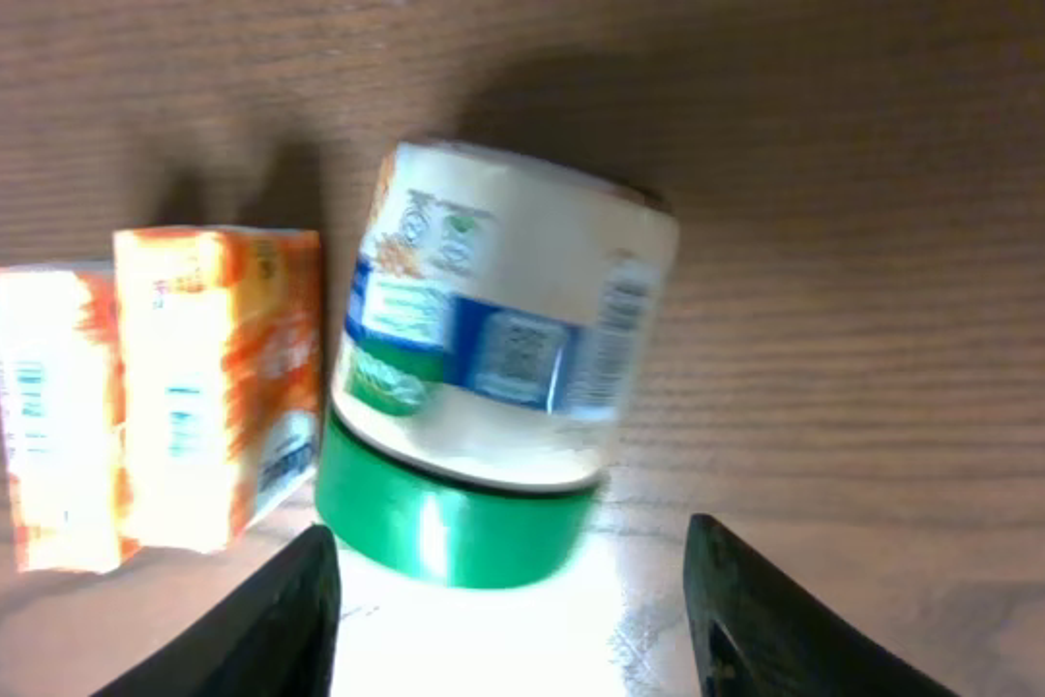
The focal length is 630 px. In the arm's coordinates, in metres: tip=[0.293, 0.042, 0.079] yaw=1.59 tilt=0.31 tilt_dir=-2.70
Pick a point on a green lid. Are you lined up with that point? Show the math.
Green lid: pixel (463, 535)
Where the gripper would land: (517, 505)
Error right in the picture ~ -0.010 m
Error up in the picture ~ -0.006 m
Picture right, in the arm's axes = (cos(yaw), sin(yaw)) = (cos(1.59), sin(1.59)) = (-0.019, 1.000)
Picture up, in the arm's axes = (-sin(yaw), cos(yaw)) = (-1.000, -0.019)
Move = error right * picture right + error up * picture up = -0.010 * (-0.019, 1.000) + (-0.006) * (-1.000, -0.019) = (0.006, -0.010) m
Goal = tip + move = (0.293, 0.042) + (0.006, -0.010) = (0.299, 0.032) m
Distance to move = sqrt(0.006**2 + (-0.010)**2) = 0.012 m
Lined up (within 0.02 m)? 0.012 < 0.02, so yes
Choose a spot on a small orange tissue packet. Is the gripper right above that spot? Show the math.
Small orange tissue packet: pixel (219, 283)
Where the gripper would land: (517, 505)
Error right in the picture ~ -0.067 m
Error up in the picture ~ 0.041 m
Picture right, in the arm's axes = (cos(yaw), sin(yaw)) = (cos(1.59), sin(1.59)) = (-0.019, 1.000)
Picture up, in the arm's axes = (-sin(yaw), cos(yaw)) = (-1.000, -0.019)
Move = error right * picture right + error up * picture up = -0.067 * (-0.019, 1.000) + 0.041 * (-1.000, -0.019) = (-0.040, -0.068) m
Goal = tip + move = (0.293, 0.042) + (-0.040, -0.068) = (0.253, -0.026) m
Distance to move = sqrt((-0.040)**2 + (-0.068)**2) = 0.079 m
Lined up (within 0.02 m)? 0.079 >= 0.02, so no
